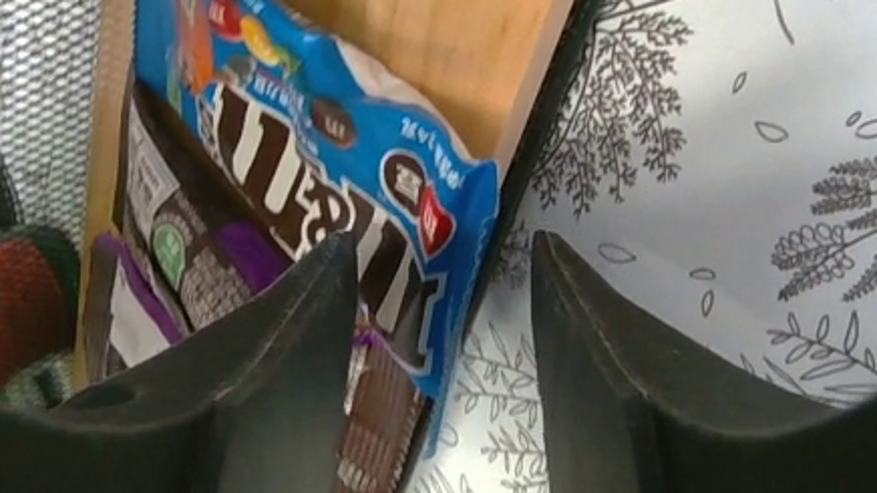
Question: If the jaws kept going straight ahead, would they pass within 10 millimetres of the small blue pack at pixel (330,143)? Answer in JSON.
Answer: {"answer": false}

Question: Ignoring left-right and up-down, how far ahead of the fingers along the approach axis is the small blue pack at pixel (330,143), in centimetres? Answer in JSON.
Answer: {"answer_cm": 1.9}

